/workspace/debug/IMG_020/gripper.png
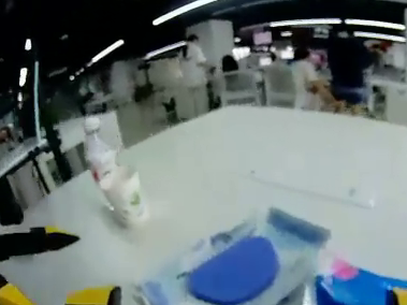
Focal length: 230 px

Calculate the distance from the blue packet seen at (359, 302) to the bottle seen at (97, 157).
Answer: 1.4 ft.
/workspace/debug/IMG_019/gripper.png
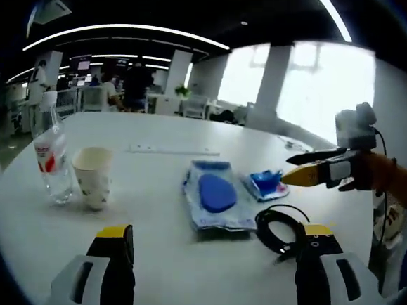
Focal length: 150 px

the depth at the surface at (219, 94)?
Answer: 14.3 ft.
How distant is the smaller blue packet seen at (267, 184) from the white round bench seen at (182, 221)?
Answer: 0.8 ft.
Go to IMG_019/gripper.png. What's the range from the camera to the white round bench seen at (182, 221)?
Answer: 0.7 ft.
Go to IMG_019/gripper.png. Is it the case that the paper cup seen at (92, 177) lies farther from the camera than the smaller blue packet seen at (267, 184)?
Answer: No.
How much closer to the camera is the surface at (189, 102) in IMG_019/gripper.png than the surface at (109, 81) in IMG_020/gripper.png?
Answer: 6.5 ft.
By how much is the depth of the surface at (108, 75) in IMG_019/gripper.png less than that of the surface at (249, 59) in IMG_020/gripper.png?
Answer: 3.8 ft.
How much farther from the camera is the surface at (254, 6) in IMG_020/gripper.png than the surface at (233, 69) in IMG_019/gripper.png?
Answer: 3.1 ft.
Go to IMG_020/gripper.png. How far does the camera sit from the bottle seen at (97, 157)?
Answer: 1.2 ft.
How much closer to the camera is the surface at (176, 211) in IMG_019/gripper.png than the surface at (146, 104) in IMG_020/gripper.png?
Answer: 17.0 ft.
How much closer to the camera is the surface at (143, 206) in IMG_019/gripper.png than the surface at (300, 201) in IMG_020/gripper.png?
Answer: 0.4 ft.
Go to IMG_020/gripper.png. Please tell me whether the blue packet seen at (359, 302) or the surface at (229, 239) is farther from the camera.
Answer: The surface at (229, 239).
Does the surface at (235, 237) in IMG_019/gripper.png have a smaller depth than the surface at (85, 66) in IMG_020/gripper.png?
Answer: Yes.
